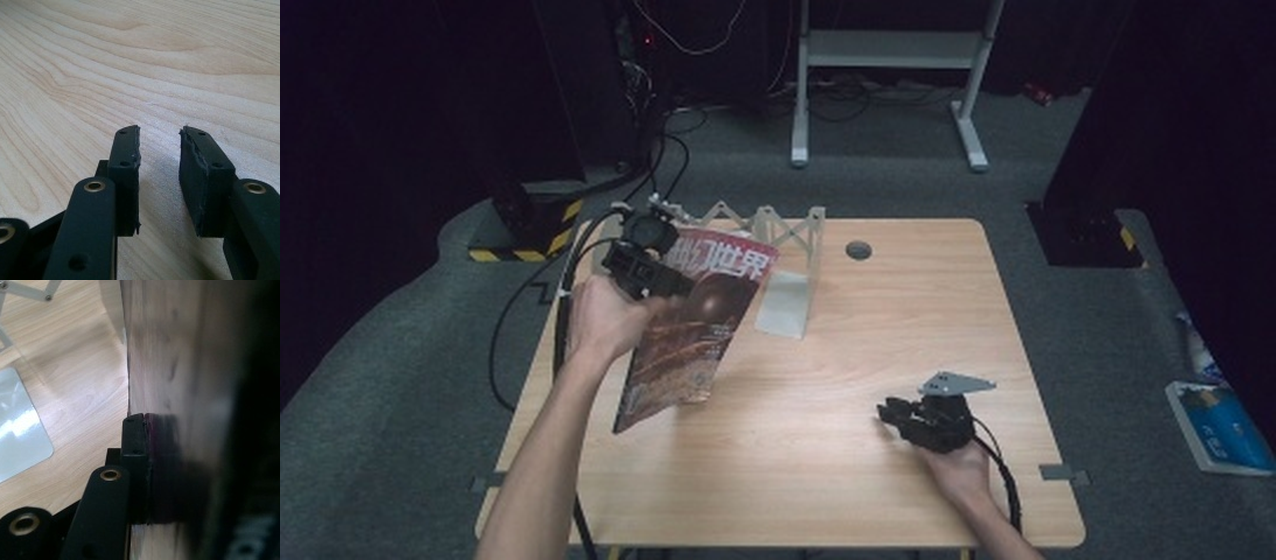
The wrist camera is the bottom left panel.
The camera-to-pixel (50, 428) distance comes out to 0.319 meters.
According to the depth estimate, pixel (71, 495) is 0.302 meters from the camera.
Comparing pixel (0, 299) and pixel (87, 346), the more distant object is pixel (87, 346).
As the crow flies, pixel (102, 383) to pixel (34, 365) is 0.096 meters.
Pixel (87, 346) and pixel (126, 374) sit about 0.069 meters from each other.
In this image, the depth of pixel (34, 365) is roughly 0.338 meters.
